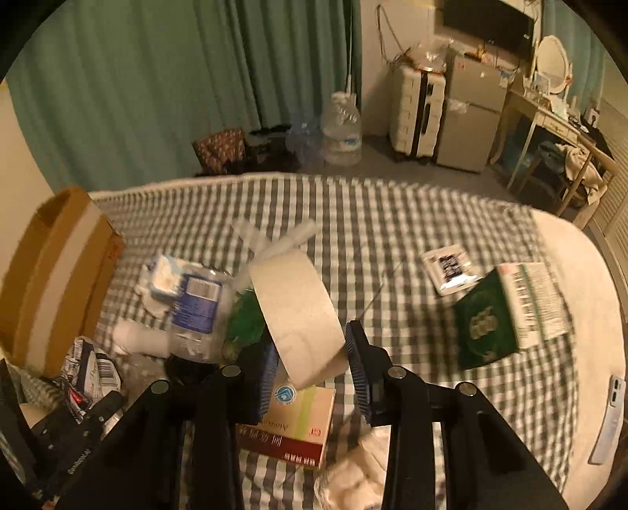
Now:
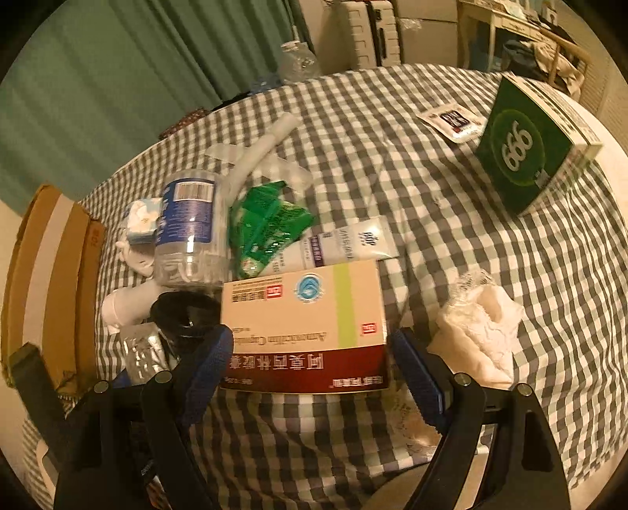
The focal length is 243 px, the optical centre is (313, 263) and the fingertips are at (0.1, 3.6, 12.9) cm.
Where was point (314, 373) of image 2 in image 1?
[273, 446]
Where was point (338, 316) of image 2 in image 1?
[299, 419]
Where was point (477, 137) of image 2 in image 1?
[462, 291]
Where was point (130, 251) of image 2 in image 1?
[150, 297]
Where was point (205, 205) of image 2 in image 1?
[210, 303]
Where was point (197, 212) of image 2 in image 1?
[204, 308]
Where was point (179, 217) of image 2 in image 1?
[189, 309]
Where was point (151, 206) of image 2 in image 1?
[175, 268]
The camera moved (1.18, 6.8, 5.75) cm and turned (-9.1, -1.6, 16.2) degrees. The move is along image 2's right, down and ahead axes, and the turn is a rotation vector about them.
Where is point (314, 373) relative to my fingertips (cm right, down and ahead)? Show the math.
Same point in image 1: (273, 446)
Lens distortion: too large to triangulate
Estimated depth ~ 11.9 cm
Right of the camera ~ 0.0 cm
Down from the camera ~ 5.8 cm
From the fingertips = (right, down, depth) - fingertips = (0.0, 5.8, 11.9) - (0.1, 3.6, 12.9) = (-0.1, 2.2, -1.0) cm
Is that point where the fingertips would close? no
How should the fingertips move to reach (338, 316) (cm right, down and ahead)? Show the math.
Same point in image 1: (299, 419)
Lens distortion: too large to triangulate
Estimated depth ~ 12.7 cm
Right of the camera = (x - centre x) * depth / focal length = (338 - 313) * 12.7 / 243 = 1.3 cm
Down from the camera = (y - centre y) * depth / focal length = (316 - 263) * 12.7 / 243 = 2.8 cm
From the fingertips = (right, down, depth) - fingertips = (1.3, 2.8, 12.7) - (0.1, 3.6, 12.9) = (1.2, -0.8, -0.2) cm
Is that point where the fingertips would close? yes
